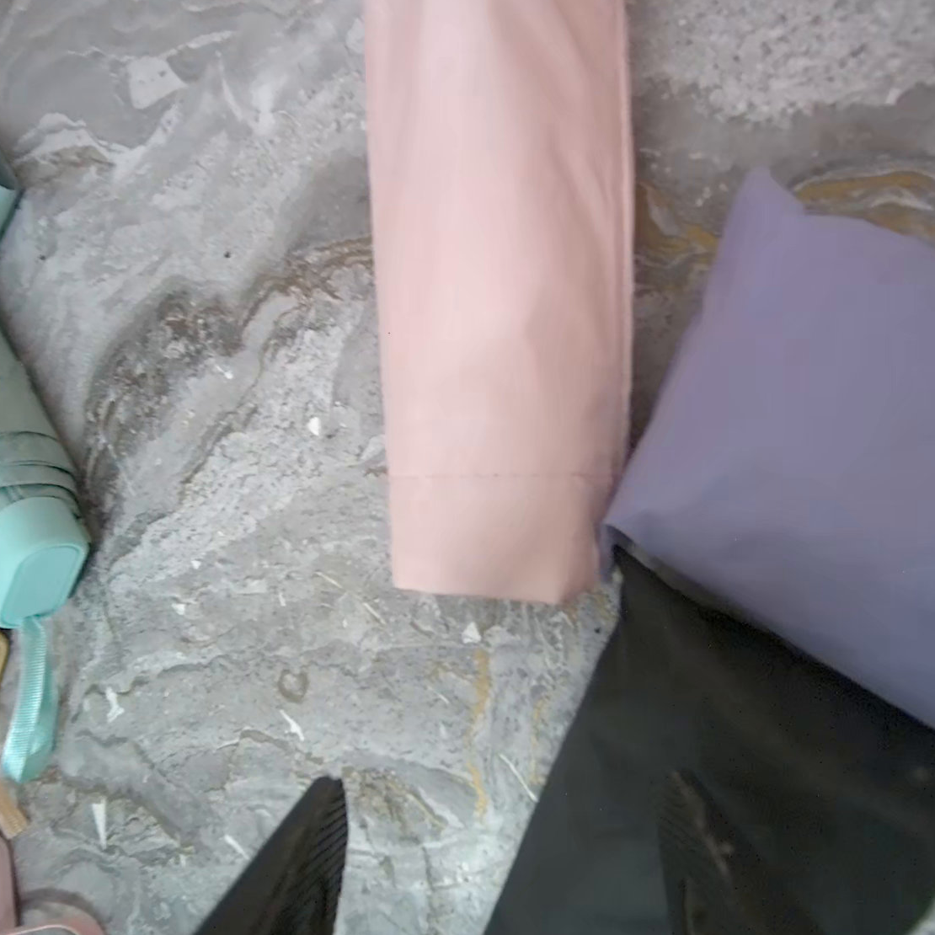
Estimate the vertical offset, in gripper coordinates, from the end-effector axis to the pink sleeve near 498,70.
4.3 inches up.
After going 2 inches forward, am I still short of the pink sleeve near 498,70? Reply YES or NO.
YES.
